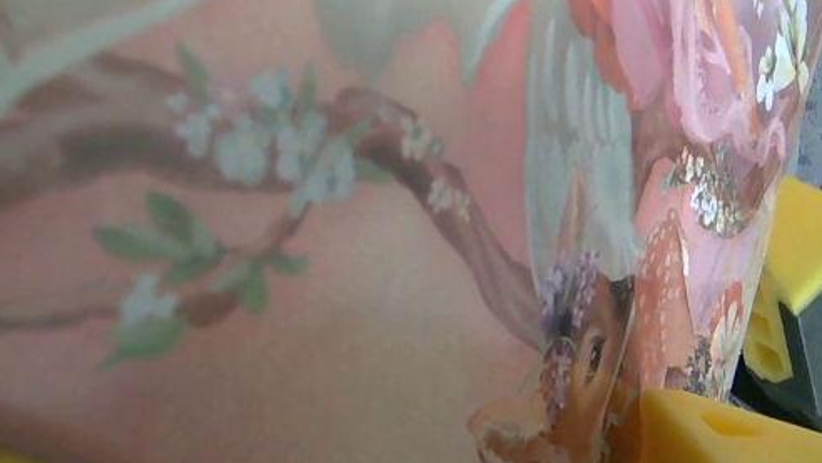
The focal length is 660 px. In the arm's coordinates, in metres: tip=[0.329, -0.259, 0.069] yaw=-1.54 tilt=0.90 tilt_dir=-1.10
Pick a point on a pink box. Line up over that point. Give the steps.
Pink box: at (261, 284)
Spot straight below the gripper: (394, 431)
Offset right in the image ≈ -0.039 m
Offset up in the image ≈ 0.033 m
Image right, in the arm's axes = (cos(yaw), sin(yaw)) = (cos(-1.54), sin(-1.54)) = (0.031, -1.000)
Image up, in the arm's axes = (-sin(yaw), cos(yaw)) = (1.000, 0.031)
Move = offset right * image right + offset up * image up = -0.039 * (0.031, -1.000) + 0.033 * (1.000, 0.031) = (0.032, 0.040) m
Target = tip + move = (0.329, -0.259) + (0.032, 0.040) = (0.361, -0.219) m
Length of the move = sqrt(0.032^2 + 0.040^2) = 0.051 m
Lined up to begin with (within 0.02 m)? 0.051 >= 0.02, so no
